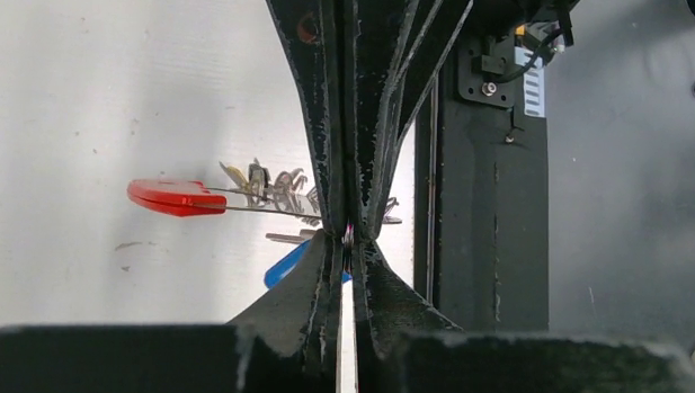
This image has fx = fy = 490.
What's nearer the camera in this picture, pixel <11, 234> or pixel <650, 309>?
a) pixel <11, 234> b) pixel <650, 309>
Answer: a
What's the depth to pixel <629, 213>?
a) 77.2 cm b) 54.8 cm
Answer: b
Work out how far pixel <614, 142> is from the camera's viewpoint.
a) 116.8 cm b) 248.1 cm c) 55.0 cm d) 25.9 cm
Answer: c
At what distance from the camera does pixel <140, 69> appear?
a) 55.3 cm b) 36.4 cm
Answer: b
